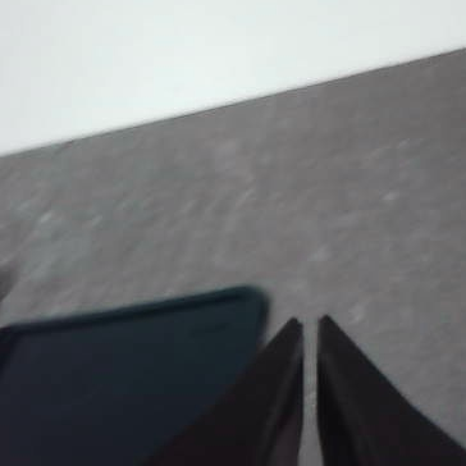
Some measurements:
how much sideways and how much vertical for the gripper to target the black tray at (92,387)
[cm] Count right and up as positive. [-16.3, -22.1]
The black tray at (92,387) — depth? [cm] 44.0
